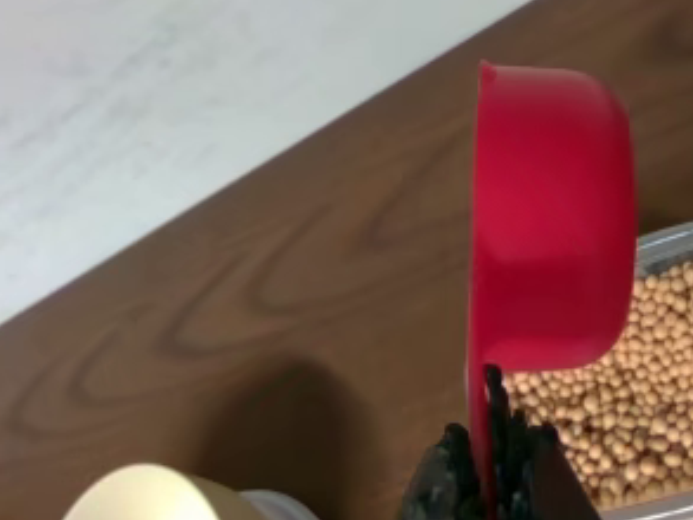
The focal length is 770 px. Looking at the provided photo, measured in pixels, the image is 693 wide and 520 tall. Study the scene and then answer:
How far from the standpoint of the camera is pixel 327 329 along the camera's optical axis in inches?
20.84

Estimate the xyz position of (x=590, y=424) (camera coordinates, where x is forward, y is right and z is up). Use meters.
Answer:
(0.348, 0.114, -0.077)

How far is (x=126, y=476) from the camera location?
45.7 centimetres

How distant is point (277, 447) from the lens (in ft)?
1.74

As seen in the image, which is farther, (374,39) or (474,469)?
(374,39)

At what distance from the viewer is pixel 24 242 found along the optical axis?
0.67 m

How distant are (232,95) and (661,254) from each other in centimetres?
32.2

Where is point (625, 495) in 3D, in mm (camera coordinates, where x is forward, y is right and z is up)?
(321, 121, -102)

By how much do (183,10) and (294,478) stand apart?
0.982ft

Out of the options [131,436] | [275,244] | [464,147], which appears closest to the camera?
[464,147]

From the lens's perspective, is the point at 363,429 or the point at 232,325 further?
the point at 232,325

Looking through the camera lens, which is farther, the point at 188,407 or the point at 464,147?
the point at 188,407

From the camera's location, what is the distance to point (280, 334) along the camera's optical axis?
0.56 metres

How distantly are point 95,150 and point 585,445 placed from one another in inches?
15.74

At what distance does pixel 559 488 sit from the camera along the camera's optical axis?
0.248 ft

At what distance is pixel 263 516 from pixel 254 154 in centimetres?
27.3

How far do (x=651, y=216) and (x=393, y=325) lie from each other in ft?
0.58

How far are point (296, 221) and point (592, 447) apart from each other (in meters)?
0.30

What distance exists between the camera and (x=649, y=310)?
339 mm

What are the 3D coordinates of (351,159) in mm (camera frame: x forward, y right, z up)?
(558, 5, 73)

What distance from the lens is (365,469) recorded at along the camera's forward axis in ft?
1.58

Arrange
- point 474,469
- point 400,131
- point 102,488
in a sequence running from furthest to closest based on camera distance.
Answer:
point 400,131 → point 102,488 → point 474,469

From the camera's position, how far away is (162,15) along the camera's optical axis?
1.539 feet
